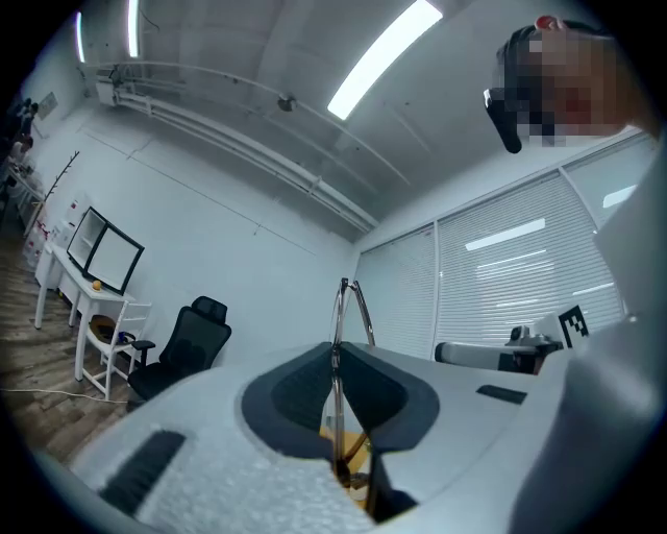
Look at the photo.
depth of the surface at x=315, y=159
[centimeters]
228.0

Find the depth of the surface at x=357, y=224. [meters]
2.157

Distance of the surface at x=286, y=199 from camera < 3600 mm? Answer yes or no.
Yes.

